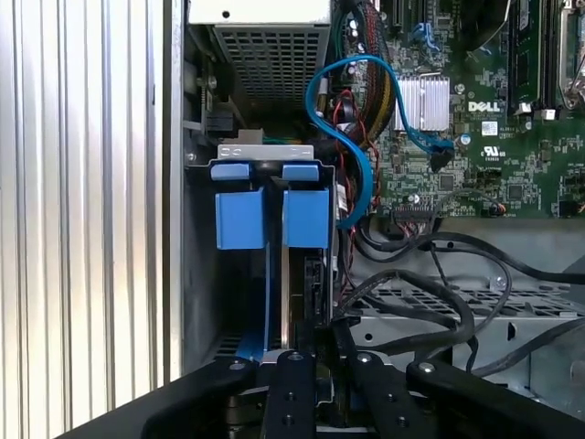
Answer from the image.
1. Which object has the greater depth, point 424,198 or point 193,233?
point 424,198
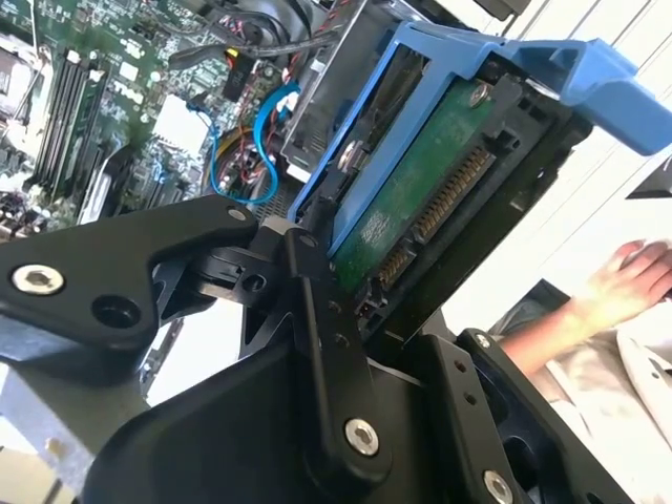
2. Which object has the greater depth, point 634,454 or point 567,173?
point 634,454
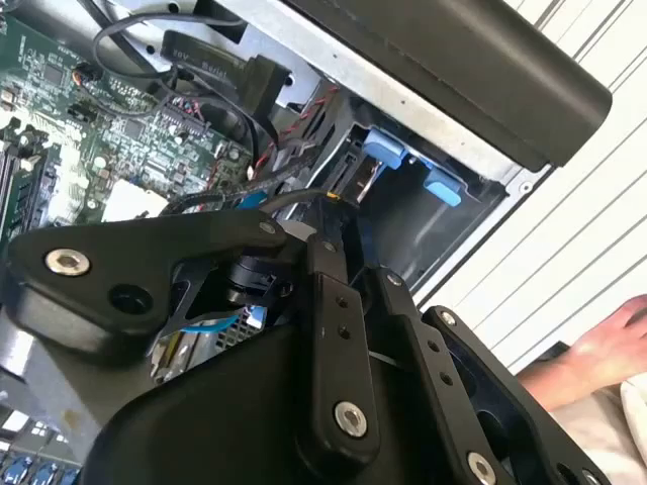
3. Which object has the greater depth, point 172,68 or point 449,336?
point 172,68
